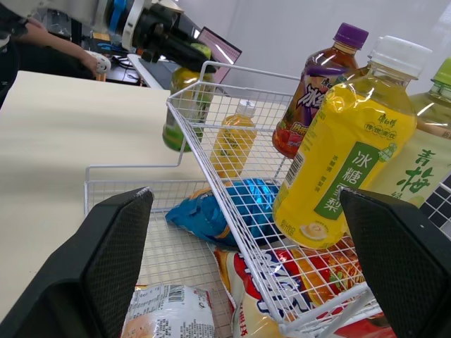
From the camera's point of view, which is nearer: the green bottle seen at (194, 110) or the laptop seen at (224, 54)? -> The green bottle sits closer.
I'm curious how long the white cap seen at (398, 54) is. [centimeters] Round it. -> I'd say 3 cm.
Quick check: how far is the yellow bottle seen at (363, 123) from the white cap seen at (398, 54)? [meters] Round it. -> My estimate is 0.05 m.
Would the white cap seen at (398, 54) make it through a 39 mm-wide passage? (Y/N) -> Y
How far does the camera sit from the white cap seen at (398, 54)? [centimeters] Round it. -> Somewhere near 17 cm.
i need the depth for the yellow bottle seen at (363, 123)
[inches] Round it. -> Its depth is about 7 in.
